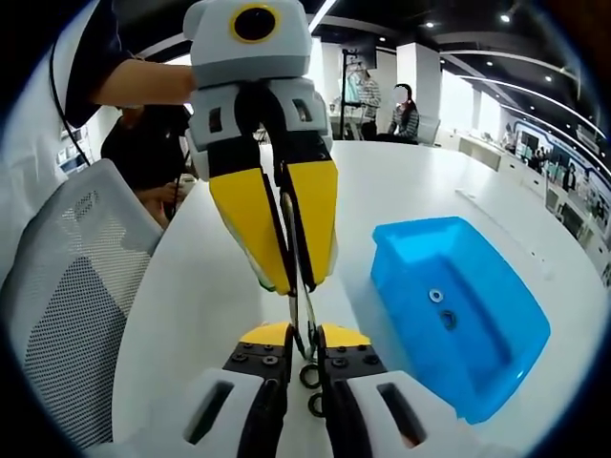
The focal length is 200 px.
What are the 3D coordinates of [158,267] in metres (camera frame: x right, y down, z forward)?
(-0.180, 0.040, 0.194)

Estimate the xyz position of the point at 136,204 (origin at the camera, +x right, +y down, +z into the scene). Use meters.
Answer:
(-0.248, -0.043, 0.212)

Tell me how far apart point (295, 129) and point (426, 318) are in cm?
13.1

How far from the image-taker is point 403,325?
0.130 meters

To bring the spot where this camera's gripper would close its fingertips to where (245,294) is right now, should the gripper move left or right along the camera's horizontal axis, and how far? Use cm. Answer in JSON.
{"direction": "left", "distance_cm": 6.0}

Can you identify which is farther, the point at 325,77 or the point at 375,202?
the point at 325,77

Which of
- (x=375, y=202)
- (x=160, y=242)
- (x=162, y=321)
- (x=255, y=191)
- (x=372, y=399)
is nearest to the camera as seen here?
(x=372, y=399)

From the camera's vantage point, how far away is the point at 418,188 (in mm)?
361

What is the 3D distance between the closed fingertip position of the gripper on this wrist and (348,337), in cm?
4.0

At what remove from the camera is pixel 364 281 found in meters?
0.185

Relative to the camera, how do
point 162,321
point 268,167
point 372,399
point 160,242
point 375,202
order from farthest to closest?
point 268,167
point 375,202
point 160,242
point 162,321
point 372,399

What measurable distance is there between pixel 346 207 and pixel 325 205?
0.745 feet

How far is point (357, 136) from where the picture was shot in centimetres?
208.3

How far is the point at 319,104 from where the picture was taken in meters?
0.101

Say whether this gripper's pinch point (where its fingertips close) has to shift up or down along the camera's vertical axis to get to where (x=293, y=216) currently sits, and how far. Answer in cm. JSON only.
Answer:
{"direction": "up", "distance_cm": 6.8}

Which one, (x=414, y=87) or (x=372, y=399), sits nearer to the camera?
(x=372, y=399)

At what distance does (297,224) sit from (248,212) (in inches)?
0.71

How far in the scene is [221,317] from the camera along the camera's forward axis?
15.2cm

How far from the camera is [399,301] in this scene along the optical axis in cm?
13.5

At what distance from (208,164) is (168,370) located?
6.14 inches

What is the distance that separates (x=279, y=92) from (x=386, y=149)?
0.642m

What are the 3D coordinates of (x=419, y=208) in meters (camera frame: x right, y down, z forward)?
(0.185, -0.043, 0.296)

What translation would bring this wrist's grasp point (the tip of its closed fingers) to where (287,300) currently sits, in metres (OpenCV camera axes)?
(-0.021, -0.005, 0.043)

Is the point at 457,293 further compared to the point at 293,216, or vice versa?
the point at 457,293

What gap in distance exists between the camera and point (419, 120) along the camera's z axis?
69.15 inches

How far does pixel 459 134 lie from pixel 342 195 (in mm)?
3200

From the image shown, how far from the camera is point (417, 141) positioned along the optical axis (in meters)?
1.827
